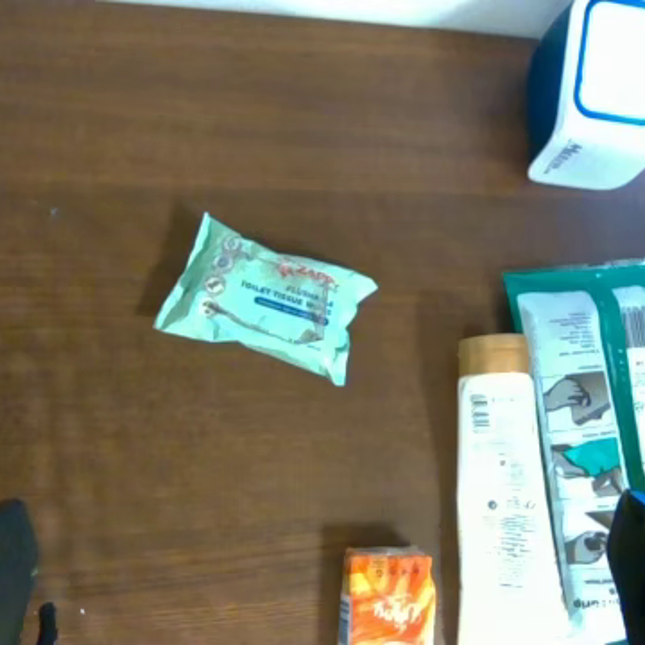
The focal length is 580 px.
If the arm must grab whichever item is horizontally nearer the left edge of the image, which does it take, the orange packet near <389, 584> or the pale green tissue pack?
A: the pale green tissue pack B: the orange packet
A
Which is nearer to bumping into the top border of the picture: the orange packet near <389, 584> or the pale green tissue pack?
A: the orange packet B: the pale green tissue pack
B
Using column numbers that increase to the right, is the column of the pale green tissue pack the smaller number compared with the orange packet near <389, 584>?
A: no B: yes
B
